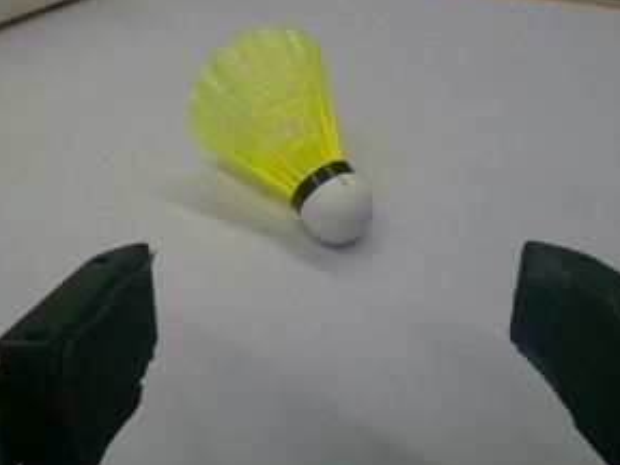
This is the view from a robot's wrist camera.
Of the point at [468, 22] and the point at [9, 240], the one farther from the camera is the point at [468, 22].
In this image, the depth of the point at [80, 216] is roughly 19.0 centimetres.
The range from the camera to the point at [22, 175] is 21.0 centimetres.
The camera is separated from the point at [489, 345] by 14.7 centimetres.
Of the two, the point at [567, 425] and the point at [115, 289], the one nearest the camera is the point at [115, 289].
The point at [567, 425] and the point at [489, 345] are 2.9 centimetres apart.
